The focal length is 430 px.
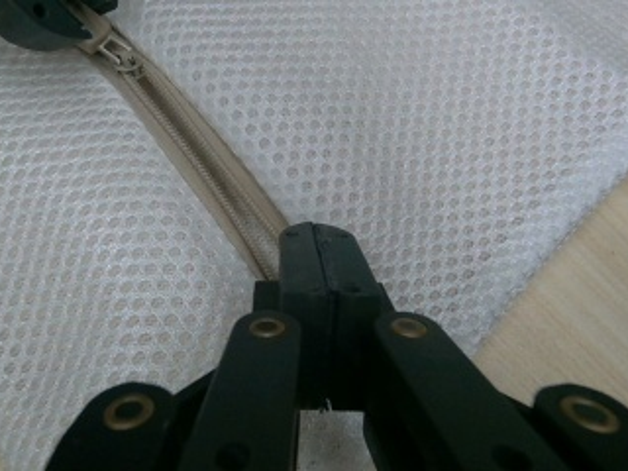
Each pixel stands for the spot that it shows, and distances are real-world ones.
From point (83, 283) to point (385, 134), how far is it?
0.087 meters

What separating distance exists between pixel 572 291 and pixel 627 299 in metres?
0.015

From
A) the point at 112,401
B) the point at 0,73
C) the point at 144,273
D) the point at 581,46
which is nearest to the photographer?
the point at 112,401

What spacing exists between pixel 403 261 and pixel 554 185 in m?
0.057

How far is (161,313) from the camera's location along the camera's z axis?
8.8 cm

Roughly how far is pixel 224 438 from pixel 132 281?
52mm

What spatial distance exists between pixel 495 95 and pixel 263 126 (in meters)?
0.067

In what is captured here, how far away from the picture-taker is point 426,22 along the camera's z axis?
131 mm

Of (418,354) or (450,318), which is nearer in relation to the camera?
(418,354)

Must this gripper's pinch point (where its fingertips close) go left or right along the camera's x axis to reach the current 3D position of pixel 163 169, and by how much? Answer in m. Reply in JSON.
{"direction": "left", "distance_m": 0.034}

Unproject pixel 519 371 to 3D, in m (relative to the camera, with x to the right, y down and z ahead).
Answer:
(0.052, 0.035, 0.114)

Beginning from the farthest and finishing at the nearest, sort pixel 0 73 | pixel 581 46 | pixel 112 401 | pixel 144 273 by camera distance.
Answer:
pixel 581 46 → pixel 0 73 → pixel 144 273 → pixel 112 401

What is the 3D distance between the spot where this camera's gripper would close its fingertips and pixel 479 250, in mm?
45

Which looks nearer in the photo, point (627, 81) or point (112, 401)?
point (112, 401)

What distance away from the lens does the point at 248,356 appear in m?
0.062

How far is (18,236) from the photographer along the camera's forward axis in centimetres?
9.0

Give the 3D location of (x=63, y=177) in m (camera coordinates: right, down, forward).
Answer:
(-0.059, -0.014, 0.095)

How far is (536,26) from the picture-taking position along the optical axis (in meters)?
0.135

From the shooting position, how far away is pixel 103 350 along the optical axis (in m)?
0.085

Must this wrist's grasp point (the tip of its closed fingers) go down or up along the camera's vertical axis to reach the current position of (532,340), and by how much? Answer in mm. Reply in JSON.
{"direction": "down", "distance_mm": 21}

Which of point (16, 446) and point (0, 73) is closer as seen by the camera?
point (16, 446)

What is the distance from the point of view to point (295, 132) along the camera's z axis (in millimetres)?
119

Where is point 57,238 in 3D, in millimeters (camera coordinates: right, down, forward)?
(-57, 1, 91)

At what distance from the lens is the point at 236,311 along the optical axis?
0.297 feet

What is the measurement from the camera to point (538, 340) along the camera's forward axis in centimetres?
11.6

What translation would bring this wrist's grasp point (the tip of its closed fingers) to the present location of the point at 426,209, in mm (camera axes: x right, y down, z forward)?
(31, -14, 5)
